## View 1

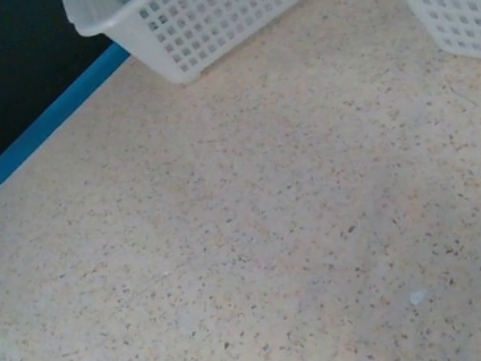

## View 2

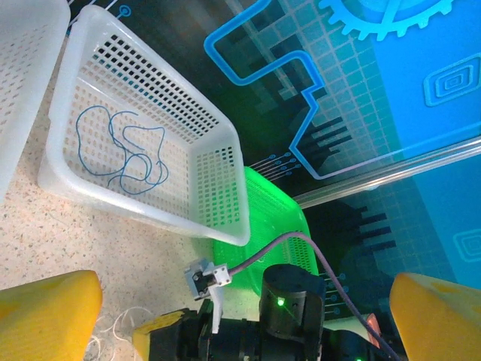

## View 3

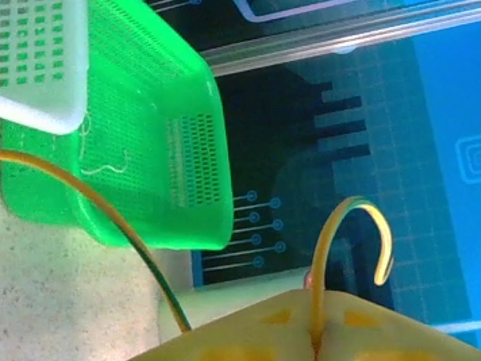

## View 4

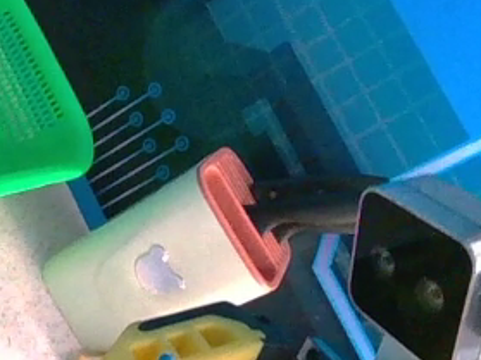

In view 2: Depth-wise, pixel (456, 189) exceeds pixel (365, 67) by 21.3 centimetres.
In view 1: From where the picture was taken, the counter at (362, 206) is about 32.6 centimetres away.
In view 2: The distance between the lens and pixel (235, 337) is 32.5 centimetres.
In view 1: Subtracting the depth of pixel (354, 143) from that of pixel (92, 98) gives 23.4 centimetres.
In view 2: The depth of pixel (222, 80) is 58.5 centimetres.
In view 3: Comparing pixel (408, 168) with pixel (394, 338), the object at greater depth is pixel (408, 168).
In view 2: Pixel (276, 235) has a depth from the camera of 85.9 centimetres.
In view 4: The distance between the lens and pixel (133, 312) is 62.9 centimetres.
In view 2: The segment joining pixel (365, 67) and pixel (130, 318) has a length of 60.7 centimetres.
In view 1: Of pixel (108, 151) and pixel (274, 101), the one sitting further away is pixel (108, 151).
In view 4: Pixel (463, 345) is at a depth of 17.6 centimetres.
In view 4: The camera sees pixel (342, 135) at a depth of 73.8 centimetres.
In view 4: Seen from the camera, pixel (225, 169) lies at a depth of 64.9 centimetres.
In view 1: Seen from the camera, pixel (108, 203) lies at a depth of 45.8 centimetres.
